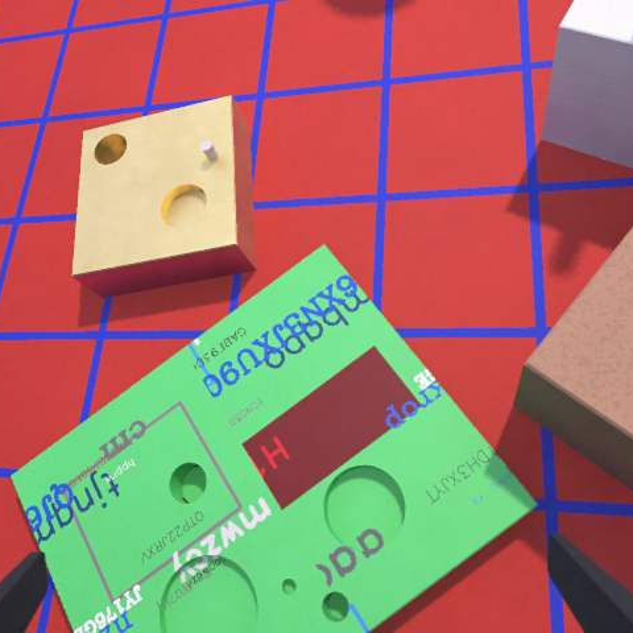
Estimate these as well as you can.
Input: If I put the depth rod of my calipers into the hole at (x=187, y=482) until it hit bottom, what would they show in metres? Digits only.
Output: 0.011
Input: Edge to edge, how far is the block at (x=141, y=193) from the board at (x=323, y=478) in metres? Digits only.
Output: 0.016
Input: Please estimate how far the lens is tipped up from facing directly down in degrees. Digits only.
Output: 25
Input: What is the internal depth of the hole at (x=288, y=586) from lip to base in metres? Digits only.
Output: 0.003
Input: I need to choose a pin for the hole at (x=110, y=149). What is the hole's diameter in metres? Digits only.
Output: 0.016
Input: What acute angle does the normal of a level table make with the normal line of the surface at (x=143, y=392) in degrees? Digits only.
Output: 0
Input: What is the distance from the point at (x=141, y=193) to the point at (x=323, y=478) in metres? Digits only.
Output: 0.137
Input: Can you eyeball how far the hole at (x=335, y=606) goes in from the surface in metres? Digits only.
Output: 0.009
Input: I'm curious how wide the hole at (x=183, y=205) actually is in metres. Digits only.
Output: 0.020
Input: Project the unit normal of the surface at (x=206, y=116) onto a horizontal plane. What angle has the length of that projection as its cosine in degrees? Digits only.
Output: 90
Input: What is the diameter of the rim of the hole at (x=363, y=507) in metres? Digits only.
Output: 0.027
